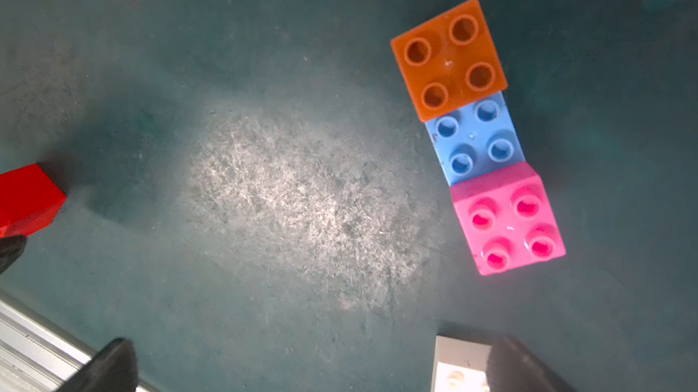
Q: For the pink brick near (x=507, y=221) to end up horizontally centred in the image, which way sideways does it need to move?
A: left
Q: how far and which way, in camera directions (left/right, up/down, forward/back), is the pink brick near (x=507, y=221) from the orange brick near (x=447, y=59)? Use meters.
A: 0.027 to the right, 0.056 down, 0.009 forward
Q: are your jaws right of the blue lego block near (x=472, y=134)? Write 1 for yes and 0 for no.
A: 0
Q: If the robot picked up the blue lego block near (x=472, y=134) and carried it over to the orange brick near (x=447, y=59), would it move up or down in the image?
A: up
